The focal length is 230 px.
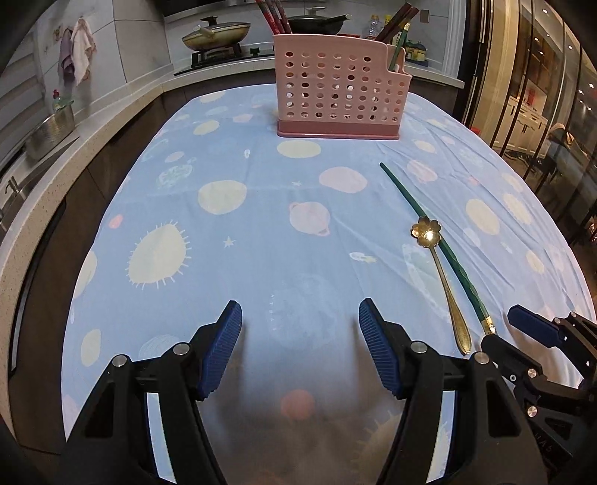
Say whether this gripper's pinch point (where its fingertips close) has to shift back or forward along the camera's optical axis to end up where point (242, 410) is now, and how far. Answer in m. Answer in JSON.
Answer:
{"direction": "back", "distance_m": 0.027}

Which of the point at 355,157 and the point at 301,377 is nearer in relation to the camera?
the point at 301,377

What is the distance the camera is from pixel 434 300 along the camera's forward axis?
145 mm

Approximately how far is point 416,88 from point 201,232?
1.060m

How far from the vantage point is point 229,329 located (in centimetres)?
10.1

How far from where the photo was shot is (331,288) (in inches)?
6.07

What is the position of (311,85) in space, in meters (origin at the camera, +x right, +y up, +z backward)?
(0.015, 0.195, -0.236)

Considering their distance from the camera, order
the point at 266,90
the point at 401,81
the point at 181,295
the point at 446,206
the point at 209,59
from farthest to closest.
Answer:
the point at 209,59 > the point at 266,90 > the point at 401,81 > the point at 446,206 > the point at 181,295

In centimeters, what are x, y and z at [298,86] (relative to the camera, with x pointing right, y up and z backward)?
(-0.1, 19.4, -23.8)

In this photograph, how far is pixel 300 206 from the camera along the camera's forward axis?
8.04 inches

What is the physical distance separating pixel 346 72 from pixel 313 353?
294mm

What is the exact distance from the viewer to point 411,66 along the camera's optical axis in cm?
69.1

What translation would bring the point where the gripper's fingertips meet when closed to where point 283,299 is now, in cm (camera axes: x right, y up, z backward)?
(-1.0, -0.3, -2.0)

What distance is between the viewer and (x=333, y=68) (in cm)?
21.7

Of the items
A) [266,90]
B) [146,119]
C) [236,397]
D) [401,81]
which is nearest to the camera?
[236,397]

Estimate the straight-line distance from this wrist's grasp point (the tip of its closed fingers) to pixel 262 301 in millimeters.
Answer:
31

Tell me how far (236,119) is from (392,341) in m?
0.387

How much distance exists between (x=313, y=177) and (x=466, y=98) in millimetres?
1191

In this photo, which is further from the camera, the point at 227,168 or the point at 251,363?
the point at 227,168

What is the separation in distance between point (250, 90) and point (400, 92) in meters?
0.346

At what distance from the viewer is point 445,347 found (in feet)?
0.399

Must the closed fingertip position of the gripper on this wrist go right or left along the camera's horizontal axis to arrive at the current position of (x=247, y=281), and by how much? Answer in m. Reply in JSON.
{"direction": "left", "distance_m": 0.036}

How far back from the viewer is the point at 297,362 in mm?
124

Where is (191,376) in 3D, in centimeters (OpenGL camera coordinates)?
(-3.7, -4.7, -6.3)

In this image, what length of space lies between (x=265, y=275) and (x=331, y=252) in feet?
0.171

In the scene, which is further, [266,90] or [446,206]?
[266,90]

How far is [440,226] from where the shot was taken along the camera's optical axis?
0.576 ft
